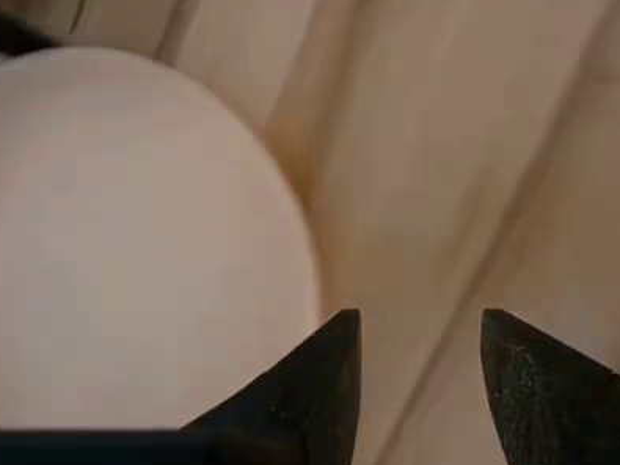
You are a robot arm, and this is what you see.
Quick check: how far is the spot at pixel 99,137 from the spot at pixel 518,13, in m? 0.162 meters
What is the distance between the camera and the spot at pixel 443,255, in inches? 7.0 inches
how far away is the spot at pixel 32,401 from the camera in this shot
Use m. 0.231 meters
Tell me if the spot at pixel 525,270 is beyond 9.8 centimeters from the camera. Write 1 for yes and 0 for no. 1
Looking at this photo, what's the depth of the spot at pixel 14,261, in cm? 22.7 centimeters
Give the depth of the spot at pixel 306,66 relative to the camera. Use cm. 18.6 centimeters
